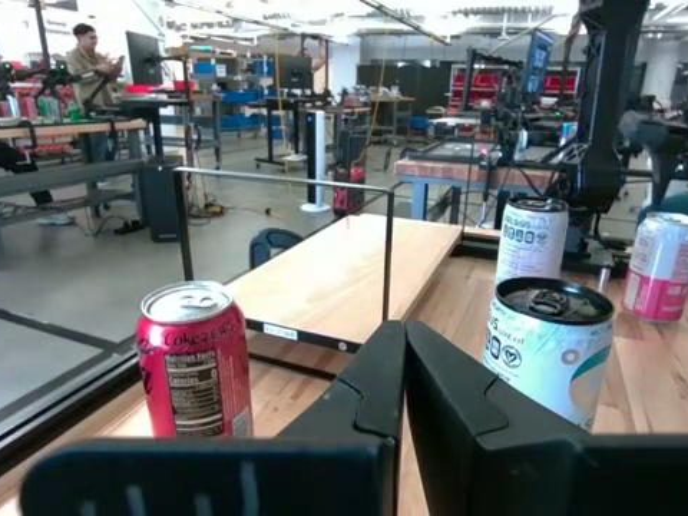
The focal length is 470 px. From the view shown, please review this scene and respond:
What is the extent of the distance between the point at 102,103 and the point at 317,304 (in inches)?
147.57

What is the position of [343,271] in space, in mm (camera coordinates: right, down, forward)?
(0, 16, 560)

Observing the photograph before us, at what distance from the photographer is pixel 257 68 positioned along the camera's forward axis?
4.64m

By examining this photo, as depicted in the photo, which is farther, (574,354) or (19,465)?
(19,465)

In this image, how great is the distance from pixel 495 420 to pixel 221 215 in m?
4.07

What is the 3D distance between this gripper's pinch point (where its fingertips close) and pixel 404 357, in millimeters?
25

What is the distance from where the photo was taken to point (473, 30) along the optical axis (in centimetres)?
414.0

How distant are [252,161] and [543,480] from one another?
14.916ft

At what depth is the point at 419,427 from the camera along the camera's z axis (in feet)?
0.29

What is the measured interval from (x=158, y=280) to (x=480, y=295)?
2.62 metres

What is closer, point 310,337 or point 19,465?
point 19,465

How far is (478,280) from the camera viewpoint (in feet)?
2.17

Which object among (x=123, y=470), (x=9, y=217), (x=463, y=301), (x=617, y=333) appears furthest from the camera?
(x=9, y=217)

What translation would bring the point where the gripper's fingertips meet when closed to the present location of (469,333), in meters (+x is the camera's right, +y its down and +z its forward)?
(0.125, 0.064, 0.403)

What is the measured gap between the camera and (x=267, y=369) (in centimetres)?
44.1

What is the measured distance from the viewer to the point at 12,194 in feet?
9.70

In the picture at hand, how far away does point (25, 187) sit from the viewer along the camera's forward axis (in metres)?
3.01

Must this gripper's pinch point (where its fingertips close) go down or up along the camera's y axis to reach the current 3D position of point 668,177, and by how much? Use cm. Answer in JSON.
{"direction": "up", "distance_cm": 10.7}

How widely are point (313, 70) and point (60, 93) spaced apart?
85.13 inches

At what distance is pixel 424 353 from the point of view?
0.09m

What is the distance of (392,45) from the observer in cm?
435.4

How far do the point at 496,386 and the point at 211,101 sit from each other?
4797 millimetres

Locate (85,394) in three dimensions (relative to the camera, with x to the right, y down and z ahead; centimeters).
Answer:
(-20.7, 11.0, 37.8)

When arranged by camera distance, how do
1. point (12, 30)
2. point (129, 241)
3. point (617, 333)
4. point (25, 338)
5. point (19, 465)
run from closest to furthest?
1. point (19, 465)
2. point (617, 333)
3. point (25, 338)
4. point (129, 241)
5. point (12, 30)

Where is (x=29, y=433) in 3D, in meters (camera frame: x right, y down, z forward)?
(-0.227, 0.127, 0.340)

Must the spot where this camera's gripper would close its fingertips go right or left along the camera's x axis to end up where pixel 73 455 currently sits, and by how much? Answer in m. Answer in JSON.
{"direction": "left", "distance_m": 0.035}
